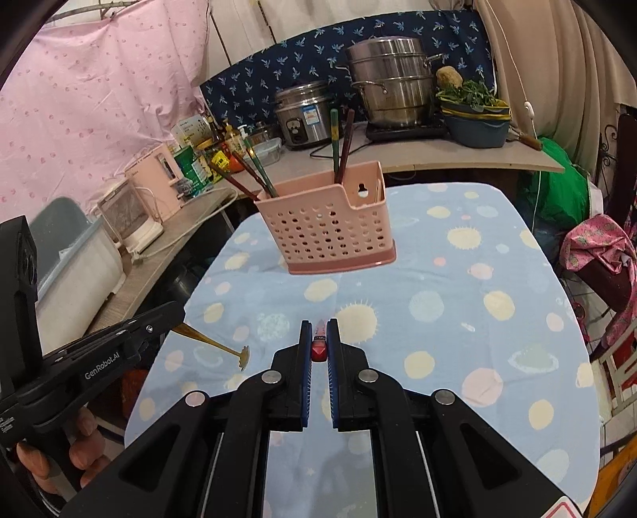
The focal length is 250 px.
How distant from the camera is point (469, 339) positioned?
0.804 feet

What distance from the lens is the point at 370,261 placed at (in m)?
0.382

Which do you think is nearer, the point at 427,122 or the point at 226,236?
the point at 427,122

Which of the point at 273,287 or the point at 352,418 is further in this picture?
the point at 273,287

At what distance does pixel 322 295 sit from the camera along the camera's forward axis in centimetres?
37.2

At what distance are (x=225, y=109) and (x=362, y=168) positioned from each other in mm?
1189

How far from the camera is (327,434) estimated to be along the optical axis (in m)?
0.220

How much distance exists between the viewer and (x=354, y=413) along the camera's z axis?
0.064m

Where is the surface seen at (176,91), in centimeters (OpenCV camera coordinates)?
(-70.7, -86.9, 82.7)

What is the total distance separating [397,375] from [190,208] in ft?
2.515

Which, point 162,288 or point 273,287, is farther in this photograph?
point 162,288

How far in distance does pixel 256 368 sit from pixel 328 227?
0.729ft

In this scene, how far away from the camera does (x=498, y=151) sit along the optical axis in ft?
1.740

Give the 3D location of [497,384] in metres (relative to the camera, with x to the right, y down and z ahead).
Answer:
(0.190, 0.125, 0.192)

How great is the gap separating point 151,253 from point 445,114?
3.103ft

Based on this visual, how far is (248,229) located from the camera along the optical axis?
0.621 m

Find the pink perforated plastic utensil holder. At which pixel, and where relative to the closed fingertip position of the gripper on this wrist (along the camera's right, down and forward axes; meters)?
(330, 227), offset (0.013, -0.094, 0.220)

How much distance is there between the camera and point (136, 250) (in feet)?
1.902
